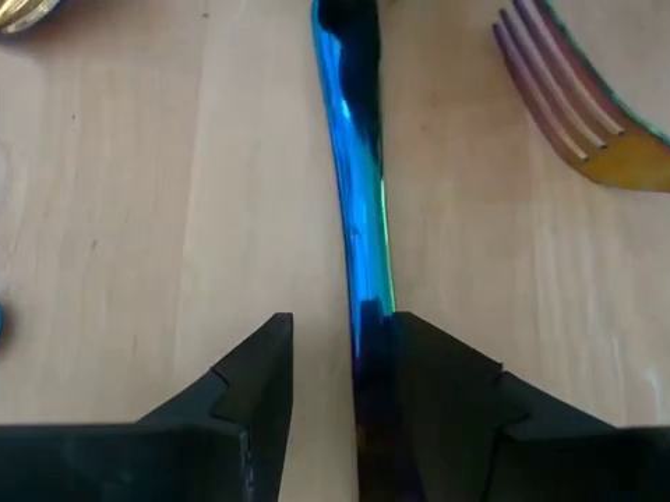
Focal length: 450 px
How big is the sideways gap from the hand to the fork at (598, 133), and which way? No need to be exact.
6 cm right to line up with the fork at (598, 133).
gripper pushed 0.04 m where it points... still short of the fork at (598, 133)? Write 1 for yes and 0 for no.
0
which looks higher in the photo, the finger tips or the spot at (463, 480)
The finger tips are higher in the photo.
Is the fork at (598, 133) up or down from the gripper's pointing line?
In the gripper frame, the vertical direction toward the fork at (598, 133) is up.
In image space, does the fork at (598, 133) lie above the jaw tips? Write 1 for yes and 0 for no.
1.
